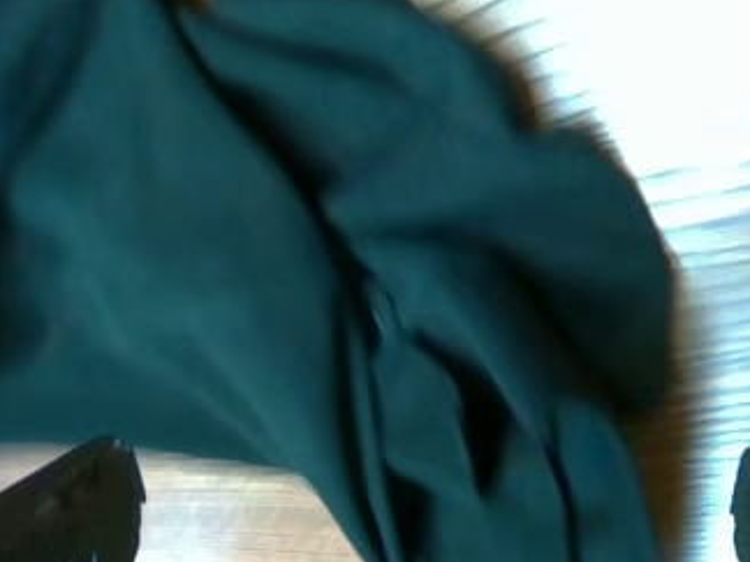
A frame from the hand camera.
<question>If the gripper moves 30 cm in the direction it points, is it still short of the garment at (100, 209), or not?</question>
<answer>No</answer>
<question>On which side, left or right, of the fingers is the garment?</question>
<answer>Left</answer>
